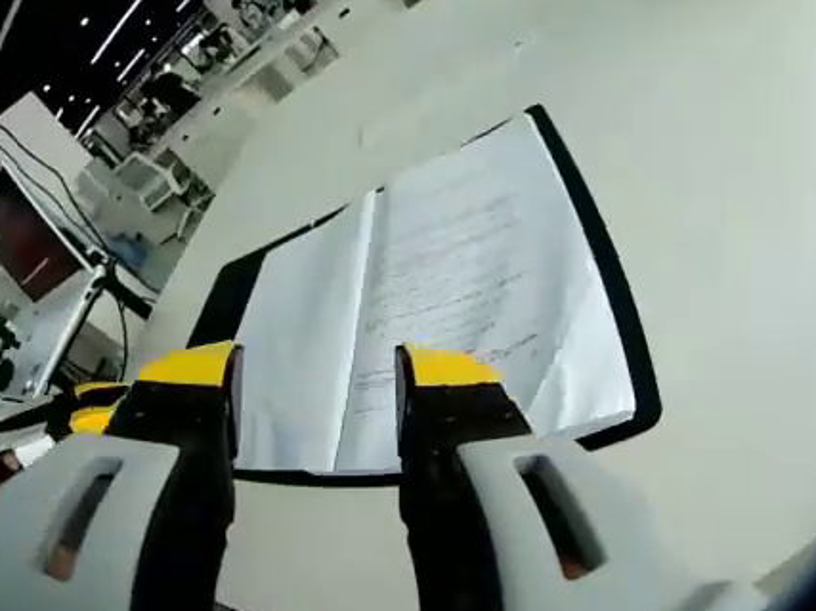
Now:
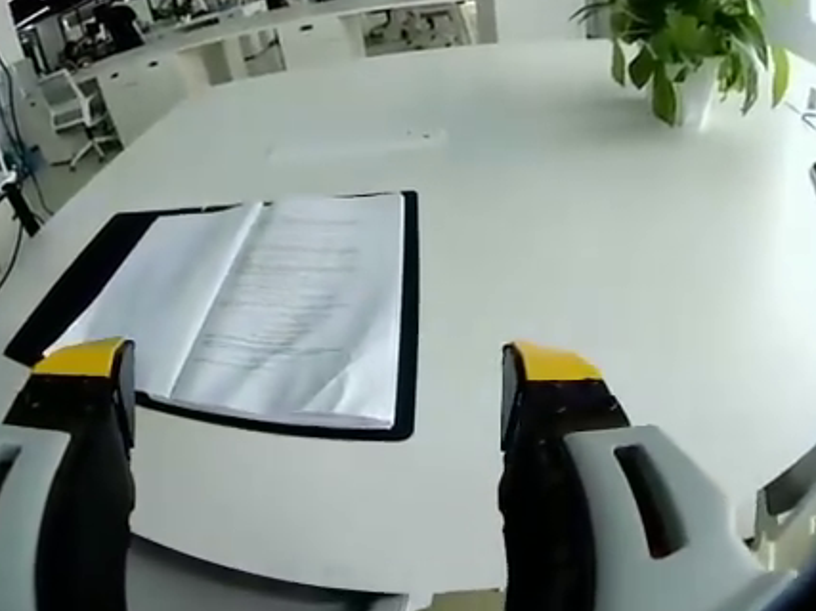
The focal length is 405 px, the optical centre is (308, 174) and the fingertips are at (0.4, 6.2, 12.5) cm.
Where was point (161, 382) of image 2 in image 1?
[319, 453]
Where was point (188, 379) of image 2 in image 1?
[352, 440]
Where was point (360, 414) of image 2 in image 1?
[592, 416]
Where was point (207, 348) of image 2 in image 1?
[366, 392]
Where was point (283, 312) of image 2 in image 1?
[448, 312]
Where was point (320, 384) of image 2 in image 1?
[528, 394]
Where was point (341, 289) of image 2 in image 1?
[508, 254]
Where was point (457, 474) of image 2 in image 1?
[733, 440]
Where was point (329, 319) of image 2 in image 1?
[509, 300]
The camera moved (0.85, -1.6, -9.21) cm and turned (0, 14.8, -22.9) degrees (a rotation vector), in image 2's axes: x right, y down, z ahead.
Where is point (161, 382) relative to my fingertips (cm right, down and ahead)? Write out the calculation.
In image 1: (319, 453)
Lens distortion: too large to triangulate
Depth by eye ≈ 30.7 cm
Right of the camera ≈ -13.0 cm
Down from the camera ≈ 18.4 cm
Offset = (right, down, depth) - fingertips = (-13.0, 18.4, 30.7) - (0.4, 6.2, 12.5) = (-13.4, 12.2, 18.2) cm
Between the fingers? no
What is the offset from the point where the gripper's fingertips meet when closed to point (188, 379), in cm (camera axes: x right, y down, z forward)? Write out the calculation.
In image 1: (352, 440)
Lens distortion: too large to triangulate
Depth by eye ≈ 30.7 cm
Right of the camera ≈ -10.4 cm
Down from the camera ≈ 17.7 cm
Offset = (right, down, depth) - fingertips = (-10.4, 17.7, 30.7) - (0.4, 6.2, 12.5) = (-10.8, 11.5, 18.2) cm
Between the fingers? no
